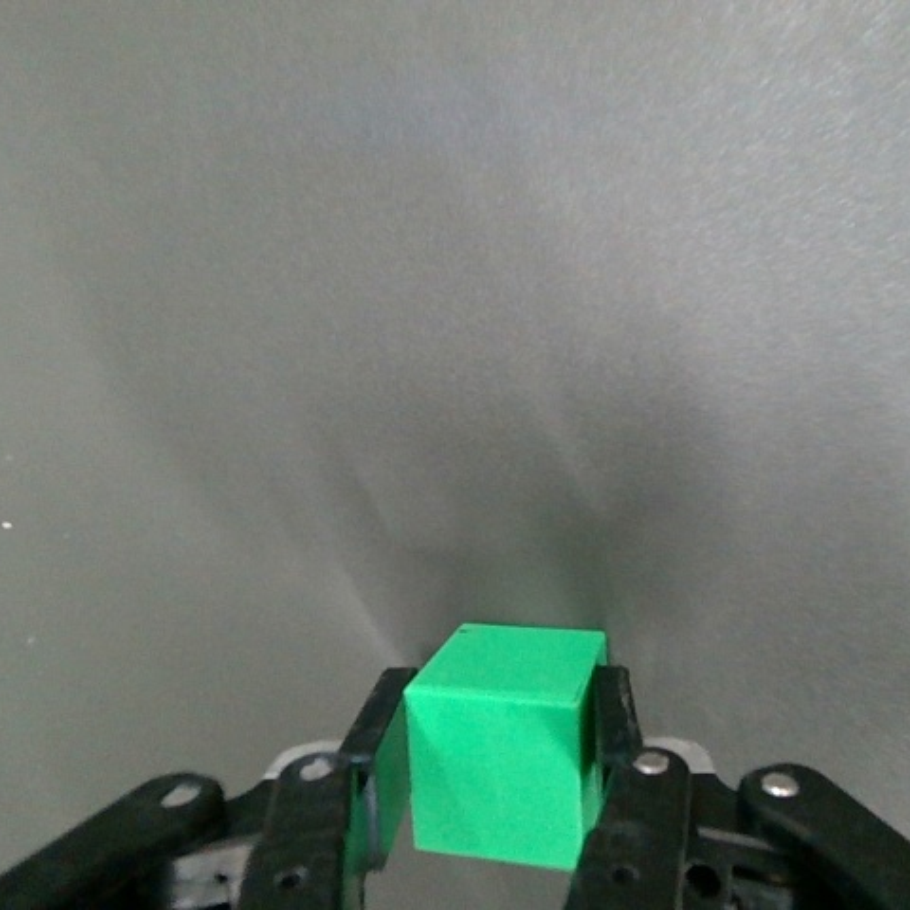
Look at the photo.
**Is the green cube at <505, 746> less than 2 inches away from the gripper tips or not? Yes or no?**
Yes.

